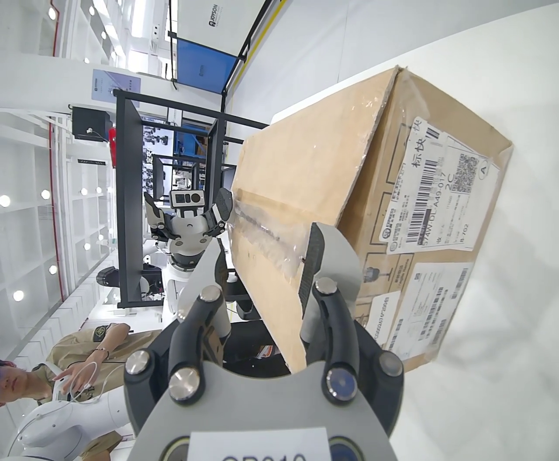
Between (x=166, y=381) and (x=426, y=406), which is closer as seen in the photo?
(x=166, y=381)

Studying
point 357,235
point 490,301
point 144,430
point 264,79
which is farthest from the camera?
point 264,79

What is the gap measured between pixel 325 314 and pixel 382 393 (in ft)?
0.088

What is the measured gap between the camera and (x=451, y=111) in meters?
0.125

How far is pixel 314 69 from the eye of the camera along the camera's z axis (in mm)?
1514

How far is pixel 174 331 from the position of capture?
0.075 metres

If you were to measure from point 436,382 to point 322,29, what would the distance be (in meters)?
2.049

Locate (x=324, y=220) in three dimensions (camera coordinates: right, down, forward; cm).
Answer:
(3.3, -0.7, 13.3)

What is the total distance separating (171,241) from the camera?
337 millimetres

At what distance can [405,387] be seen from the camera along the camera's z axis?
0.266 metres

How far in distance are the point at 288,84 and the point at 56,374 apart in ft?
8.223

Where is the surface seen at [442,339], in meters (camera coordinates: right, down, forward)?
(0.182, 0.113, 0.215)

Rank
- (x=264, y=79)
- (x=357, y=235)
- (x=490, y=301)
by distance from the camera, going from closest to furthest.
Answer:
1. (x=357, y=235)
2. (x=490, y=301)
3. (x=264, y=79)

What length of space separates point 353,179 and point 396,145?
0.030 m

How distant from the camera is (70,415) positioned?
0.425 metres

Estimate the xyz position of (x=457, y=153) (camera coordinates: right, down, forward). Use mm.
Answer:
(129, -55, 138)

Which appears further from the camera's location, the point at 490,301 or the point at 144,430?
the point at 490,301

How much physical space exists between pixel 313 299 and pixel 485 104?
0.272m

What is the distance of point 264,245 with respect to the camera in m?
0.246

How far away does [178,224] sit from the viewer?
34.8cm

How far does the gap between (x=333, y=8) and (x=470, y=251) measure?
6.362 feet

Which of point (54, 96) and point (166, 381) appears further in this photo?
point (54, 96)

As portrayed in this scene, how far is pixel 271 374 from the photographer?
3.284 ft
